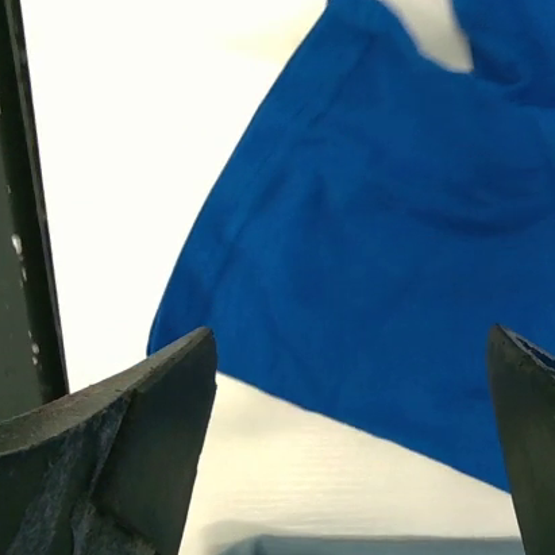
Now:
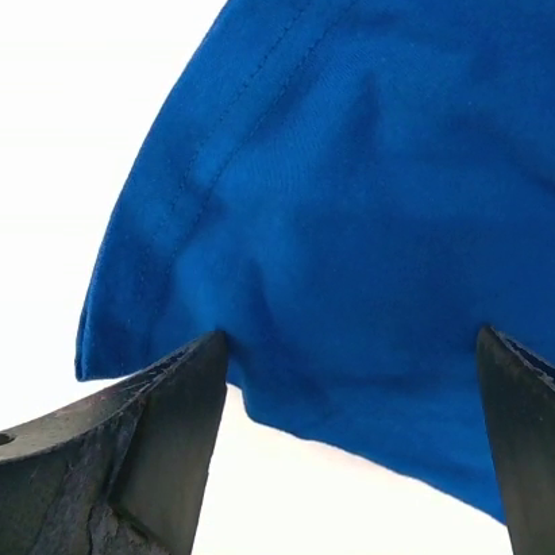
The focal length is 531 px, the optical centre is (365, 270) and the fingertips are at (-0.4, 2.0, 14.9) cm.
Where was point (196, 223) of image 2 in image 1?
[226, 264]
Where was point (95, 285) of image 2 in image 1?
[165, 306]
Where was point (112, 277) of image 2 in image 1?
[176, 300]
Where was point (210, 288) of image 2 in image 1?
[234, 308]
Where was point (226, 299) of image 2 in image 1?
[245, 313]
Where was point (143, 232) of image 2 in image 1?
[193, 271]
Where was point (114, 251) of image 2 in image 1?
[175, 283]
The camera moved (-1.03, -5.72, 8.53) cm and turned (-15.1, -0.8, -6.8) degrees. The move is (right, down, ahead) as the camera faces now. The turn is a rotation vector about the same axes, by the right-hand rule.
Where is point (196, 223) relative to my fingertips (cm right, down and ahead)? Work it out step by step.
Match in image 1: (226, 264)
Lens distortion: small
Corrected for the turn = (226, 264) rotated by (15.1, 0.8, 6.8) degrees = (238, 104)
Parallax in y = 104 - 223 = -119 px
Pixels from centre = 104 - 270 = -166 px
Depth = (focal length × move down - pixels from centre × move ahead) / parallax = (531 × (-5.72) - (-166) × 8.53) / (-119) = (-3037.32 - (-1415.98)) / (-119) = -1621.34 / (-119) = 13.6 cm
Right of the camera = (x - centre x) × depth / focal length = (196 - 365) × 13.6 / 531 = -4.3 cm
Down from the camera = (y - centre y) × depth / focal length = (223 - 270) × 13.6 / 531 = -1.2 cm
From the fingertips = (right, down, depth) - fingertips = (-4.3, -1.2, 13.6) - (-0.4, 2.0, 14.9) = (-3.9, -3.2, -1.3) cm
Between the fingers? no
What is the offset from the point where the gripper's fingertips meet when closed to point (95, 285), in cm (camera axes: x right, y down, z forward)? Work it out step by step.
Match in image 1: (165, 306)
Lens distortion: small
Corrected for the turn = (165, 306) rotated by (15.1, 0.8, 6.8) degrees = (174, 141)
Parallax in y = 141 - 285 = -144 px
Pixels from centre = 141 - 270 = -129 px
Depth = (focal length × move down - pixels from centre × move ahead) / parallax = (531 × (-5.72) - (-129) × 8.53) / (-144) = (-3037.32 - (-1100.37)) / (-144) = -1936.95 / (-144) = 13.5 cm
Right of the camera = (x - centre x) × depth / focal length = (95 - 365) × 13.5 / 531 = -6.9 cm
Down from the camera = (y - centre y) × depth / focal length = (285 - 270) × 13.5 / 531 = 0.4 cm
From the fingertips = (right, down, depth) - fingertips = (-6.9, 0.4, 13.5) - (-0.4, 2.0, 14.9) = (-6.5, -1.6, -1.4) cm
Between the fingers? no
